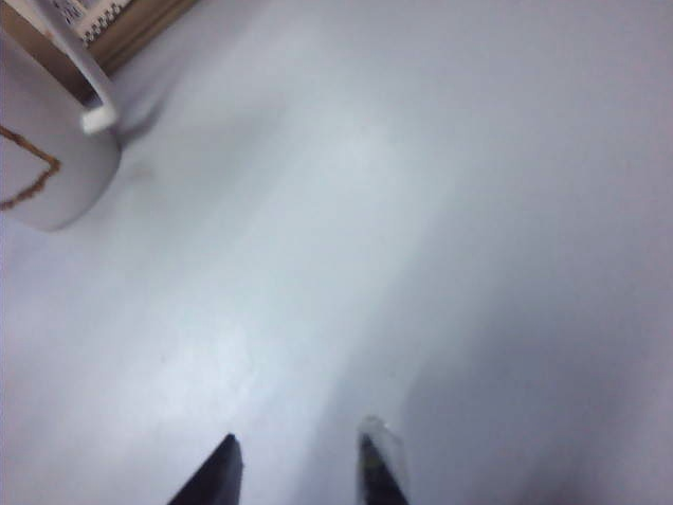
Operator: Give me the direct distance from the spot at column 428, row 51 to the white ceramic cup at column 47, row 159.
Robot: 7.6 in
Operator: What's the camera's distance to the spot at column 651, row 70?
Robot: 6.2 in
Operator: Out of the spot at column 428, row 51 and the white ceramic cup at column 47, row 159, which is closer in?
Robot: The spot at column 428, row 51
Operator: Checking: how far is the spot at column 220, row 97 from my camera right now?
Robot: 10.3 in
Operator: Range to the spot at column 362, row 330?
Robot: 6.2 in
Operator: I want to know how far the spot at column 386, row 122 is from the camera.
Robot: 7.8 in
